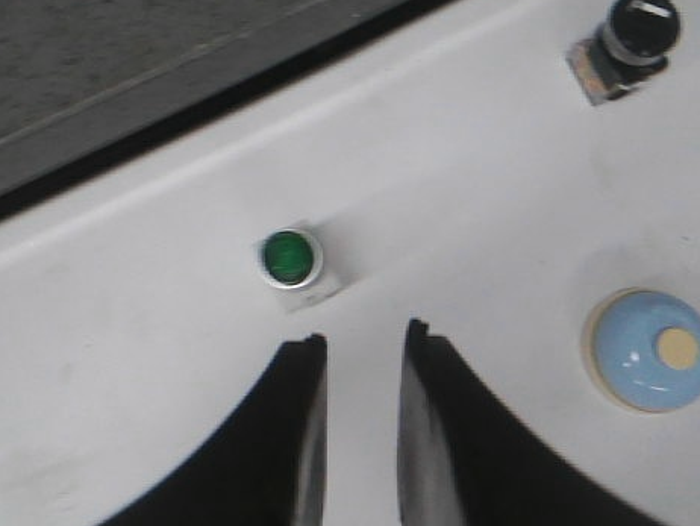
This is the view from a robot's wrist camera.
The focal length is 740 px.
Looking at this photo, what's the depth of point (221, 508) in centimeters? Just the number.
7.1
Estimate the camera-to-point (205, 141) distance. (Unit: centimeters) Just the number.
40.3
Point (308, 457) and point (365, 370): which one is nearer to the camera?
point (308, 457)
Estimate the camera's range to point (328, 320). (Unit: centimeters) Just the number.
39.2
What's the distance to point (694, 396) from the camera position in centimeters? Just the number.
35.0
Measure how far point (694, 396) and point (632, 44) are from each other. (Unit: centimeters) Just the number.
16.7
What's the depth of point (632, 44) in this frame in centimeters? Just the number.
34.5
